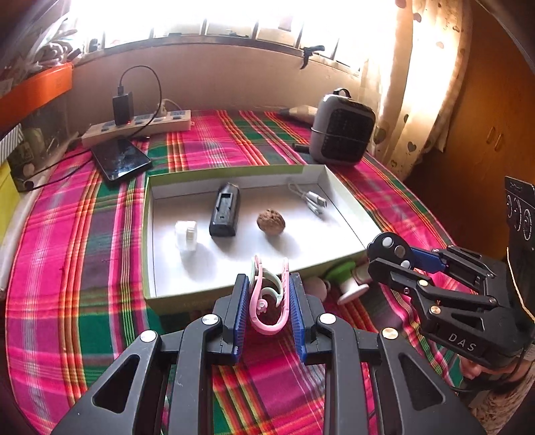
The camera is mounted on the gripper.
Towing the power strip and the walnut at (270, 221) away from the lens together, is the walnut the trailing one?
yes
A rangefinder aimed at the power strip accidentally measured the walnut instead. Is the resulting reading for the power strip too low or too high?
too low
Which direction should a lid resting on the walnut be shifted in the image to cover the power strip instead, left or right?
left
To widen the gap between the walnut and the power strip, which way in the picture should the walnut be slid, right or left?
right
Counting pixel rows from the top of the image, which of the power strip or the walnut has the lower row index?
the power strip
